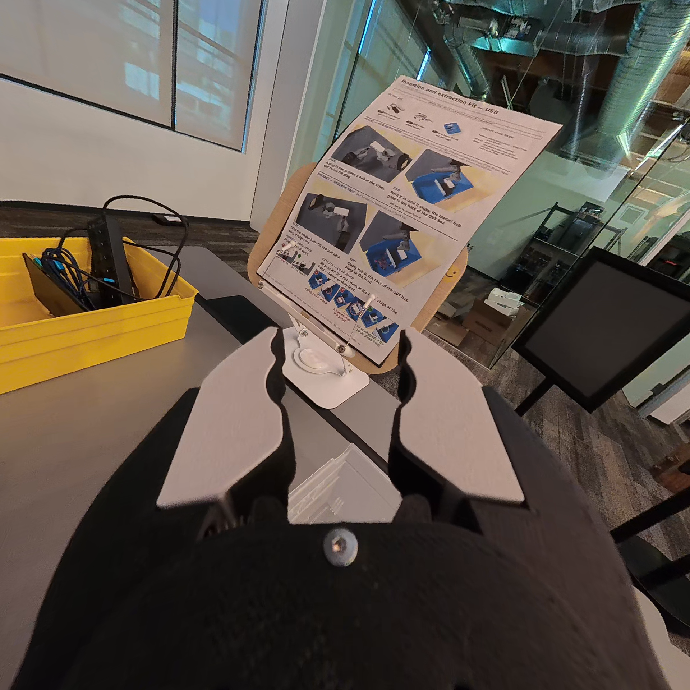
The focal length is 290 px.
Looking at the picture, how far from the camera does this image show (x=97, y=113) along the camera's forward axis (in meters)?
2.09

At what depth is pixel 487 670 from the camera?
0.125 feet

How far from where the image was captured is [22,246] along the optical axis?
0.43 m

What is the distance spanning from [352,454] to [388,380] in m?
1.63

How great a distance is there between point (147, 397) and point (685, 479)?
3.17 m

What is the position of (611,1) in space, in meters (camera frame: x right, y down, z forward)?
(2.012, -2.599, 2.188)

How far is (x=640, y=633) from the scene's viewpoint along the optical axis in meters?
0.04

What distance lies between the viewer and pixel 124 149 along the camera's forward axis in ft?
7.58

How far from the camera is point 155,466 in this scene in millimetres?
68

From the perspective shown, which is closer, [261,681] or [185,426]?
[261,681]

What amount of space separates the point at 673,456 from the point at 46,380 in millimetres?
3324

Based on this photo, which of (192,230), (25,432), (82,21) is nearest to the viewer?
(25,432)

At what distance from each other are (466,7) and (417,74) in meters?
1.64

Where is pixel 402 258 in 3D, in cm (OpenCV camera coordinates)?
(8.3, -12.5, 41.7)

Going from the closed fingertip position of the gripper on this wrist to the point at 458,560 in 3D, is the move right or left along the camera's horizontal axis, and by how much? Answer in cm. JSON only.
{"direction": "right", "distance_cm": 2.0}

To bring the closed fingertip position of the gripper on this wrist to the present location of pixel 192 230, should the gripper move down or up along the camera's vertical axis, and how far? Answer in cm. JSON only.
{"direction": "up", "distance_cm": 111.3}

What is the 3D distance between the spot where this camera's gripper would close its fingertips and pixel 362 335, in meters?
0.29

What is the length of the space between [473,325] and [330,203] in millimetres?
3216

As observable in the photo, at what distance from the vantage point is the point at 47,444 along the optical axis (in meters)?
0.32

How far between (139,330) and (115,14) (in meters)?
2.95

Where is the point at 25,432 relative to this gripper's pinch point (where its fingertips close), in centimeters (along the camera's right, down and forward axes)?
(-35.7, 10.4, 17.9)

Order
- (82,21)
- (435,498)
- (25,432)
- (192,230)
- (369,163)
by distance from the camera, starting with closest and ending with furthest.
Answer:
(435,498), (25,432), (369,163), (82,21), (192,230)

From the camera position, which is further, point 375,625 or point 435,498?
point 435,498

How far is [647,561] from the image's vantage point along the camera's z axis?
1.35 meters

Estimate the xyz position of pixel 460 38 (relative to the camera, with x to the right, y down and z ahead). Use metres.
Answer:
(1.371, -3.629, 3.425)

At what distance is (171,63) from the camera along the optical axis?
7.526ft
